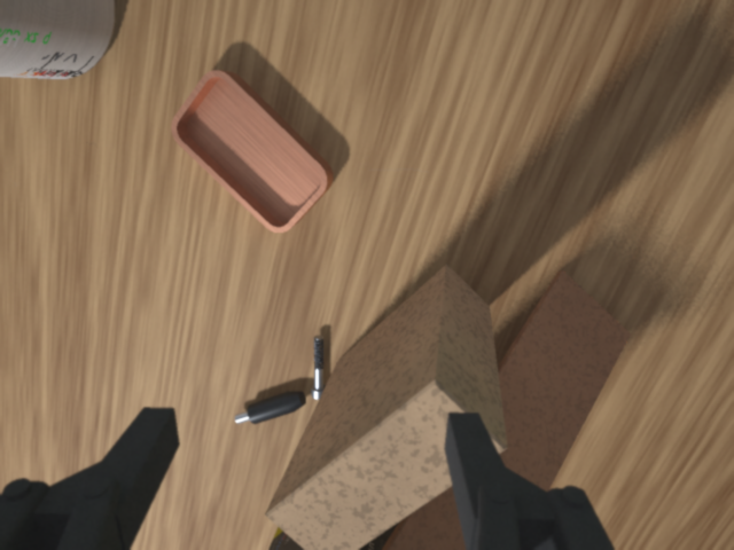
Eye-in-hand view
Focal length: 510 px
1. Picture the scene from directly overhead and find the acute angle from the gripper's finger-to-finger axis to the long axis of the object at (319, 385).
90°
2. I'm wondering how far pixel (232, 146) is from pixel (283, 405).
131 mm
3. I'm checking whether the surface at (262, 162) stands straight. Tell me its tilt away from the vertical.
90°
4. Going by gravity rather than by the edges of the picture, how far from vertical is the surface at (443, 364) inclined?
0°
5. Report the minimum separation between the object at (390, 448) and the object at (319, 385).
6 mm
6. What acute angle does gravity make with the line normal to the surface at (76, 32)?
90°
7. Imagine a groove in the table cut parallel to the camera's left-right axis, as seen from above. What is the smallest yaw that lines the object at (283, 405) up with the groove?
25°
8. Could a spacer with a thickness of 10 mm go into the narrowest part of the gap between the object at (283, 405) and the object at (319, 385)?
no
